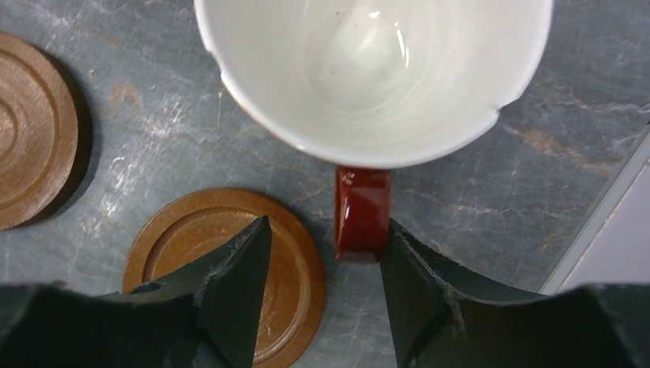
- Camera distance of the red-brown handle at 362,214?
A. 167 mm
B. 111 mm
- B
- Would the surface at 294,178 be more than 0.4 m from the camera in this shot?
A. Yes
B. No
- B
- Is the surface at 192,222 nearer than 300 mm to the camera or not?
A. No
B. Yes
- B
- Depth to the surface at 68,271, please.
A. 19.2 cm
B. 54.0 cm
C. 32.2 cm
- A
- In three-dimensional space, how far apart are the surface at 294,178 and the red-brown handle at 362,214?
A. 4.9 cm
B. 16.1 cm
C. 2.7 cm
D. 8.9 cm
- D
